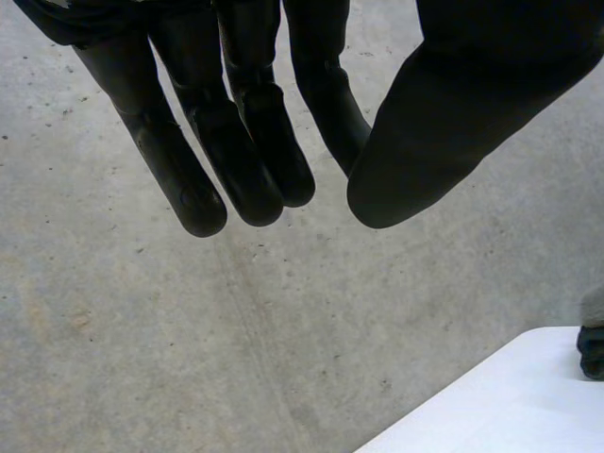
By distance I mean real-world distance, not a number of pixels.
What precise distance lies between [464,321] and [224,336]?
0.56 metres

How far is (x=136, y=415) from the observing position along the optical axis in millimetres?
580

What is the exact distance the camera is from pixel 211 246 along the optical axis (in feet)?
2.27

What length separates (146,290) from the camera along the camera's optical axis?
633mm

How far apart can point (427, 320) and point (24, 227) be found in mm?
789

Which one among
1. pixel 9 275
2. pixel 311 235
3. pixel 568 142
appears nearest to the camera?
pixel 9 275

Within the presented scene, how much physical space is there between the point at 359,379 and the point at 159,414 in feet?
1.21

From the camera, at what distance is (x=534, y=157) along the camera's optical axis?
1.11 metres

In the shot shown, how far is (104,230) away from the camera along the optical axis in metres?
0.63

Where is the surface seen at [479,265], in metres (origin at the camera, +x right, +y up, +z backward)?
(0.441, -0.090, -0.920)

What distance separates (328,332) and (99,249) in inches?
17.47

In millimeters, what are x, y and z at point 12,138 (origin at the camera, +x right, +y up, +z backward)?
(-490, 154, -620)

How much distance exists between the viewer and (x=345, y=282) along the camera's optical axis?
2.539 feet

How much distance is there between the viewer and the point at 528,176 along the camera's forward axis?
1.07m

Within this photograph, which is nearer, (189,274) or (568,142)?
(189,274)

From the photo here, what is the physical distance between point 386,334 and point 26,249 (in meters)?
0.67

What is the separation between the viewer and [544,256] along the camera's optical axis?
1014mm

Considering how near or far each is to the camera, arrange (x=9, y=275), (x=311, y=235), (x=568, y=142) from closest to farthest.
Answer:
(x=9, y=275) < (x=311, y=235) < (x=568, y=142)

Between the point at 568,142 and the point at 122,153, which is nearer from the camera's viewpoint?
the point at 122,153

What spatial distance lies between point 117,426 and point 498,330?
826 millimetres

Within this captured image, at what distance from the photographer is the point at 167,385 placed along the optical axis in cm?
60.7

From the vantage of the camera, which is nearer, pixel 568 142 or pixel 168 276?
pixel 168 276

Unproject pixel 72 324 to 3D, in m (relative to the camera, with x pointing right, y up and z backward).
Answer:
(-0.365, -0.150, -0.581)
